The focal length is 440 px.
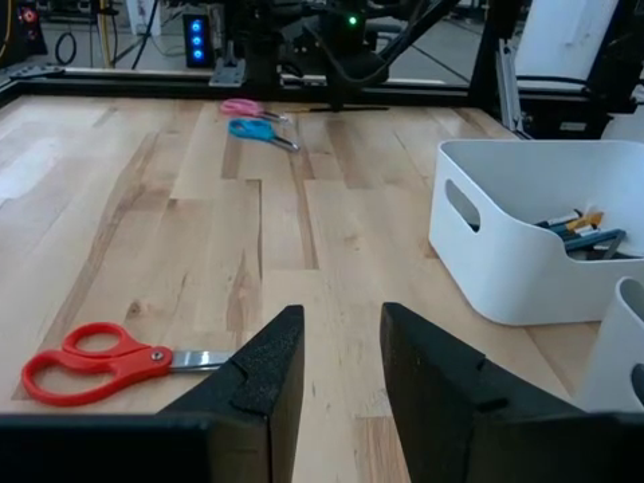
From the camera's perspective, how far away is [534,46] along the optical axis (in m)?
2.787

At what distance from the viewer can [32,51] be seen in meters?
2.993

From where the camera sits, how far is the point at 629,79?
2.349ft

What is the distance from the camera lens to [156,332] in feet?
0.859

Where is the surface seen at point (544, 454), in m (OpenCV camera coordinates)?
(0.023, 0.022, 0.046)

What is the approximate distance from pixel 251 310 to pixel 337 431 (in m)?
0.101

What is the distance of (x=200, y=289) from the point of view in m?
0.299

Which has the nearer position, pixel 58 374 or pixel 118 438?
pixel 118 438

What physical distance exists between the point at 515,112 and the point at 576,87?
0.829 ft

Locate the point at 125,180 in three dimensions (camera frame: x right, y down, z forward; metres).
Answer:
(-0.200, -0.062, 0.432)

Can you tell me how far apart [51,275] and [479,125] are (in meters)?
0.570

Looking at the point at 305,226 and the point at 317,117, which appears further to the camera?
the point at 317,117

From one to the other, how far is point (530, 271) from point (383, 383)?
115 millimetres

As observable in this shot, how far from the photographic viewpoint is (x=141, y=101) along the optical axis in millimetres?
653

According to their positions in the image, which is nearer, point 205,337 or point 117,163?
point 205,337

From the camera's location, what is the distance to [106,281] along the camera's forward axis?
29.9 cm

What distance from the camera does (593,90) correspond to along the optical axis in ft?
2.416
